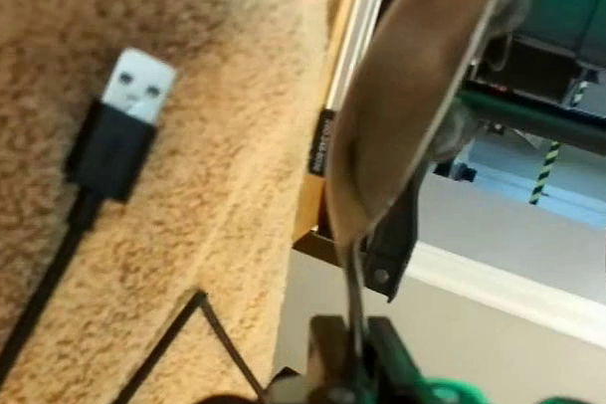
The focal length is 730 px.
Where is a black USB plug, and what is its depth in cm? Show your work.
Location: (115, 132)
Edge pixels: (76, 227), (151, 57)
Size in the image = √((151 − 76)² + (227 − 57)²) = 186 px
Actual size ≈ 3.8 cm
Distance from the camera = focal length × actual size ÷ size in the image = 730 × 3.8 ÷ 186 = 14.9 cm
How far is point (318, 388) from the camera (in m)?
0.13
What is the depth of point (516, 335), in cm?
158.6
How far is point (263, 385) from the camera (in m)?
0.40
